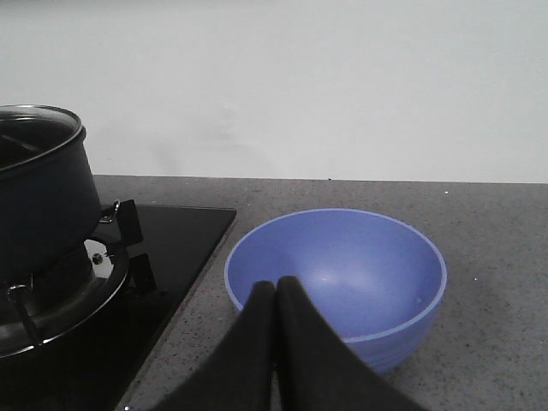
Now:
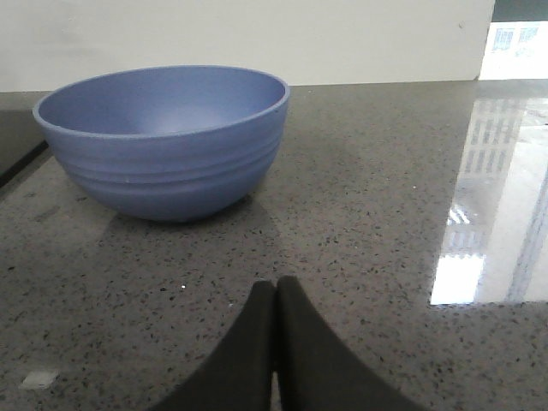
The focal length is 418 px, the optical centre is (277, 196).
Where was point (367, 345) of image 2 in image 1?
out of view
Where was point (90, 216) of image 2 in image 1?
hidden
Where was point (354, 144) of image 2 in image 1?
[500, 280]
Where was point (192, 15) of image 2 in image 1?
[334, 118]
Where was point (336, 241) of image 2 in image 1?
out of view
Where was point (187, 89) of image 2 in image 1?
[338, 227]
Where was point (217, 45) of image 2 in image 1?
[354, 144]
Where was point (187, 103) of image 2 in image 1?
[337, 239]
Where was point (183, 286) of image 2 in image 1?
out of view
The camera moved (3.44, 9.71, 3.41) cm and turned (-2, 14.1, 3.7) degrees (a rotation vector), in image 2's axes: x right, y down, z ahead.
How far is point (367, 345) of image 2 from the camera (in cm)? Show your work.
Match in image 1: out of view, so can't triangulate
Depth ≈ 18.0 cm
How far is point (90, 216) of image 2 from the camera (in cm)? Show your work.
Match in image 1: hidden, so can't triangulate
Depth ≈ 27.6 cm
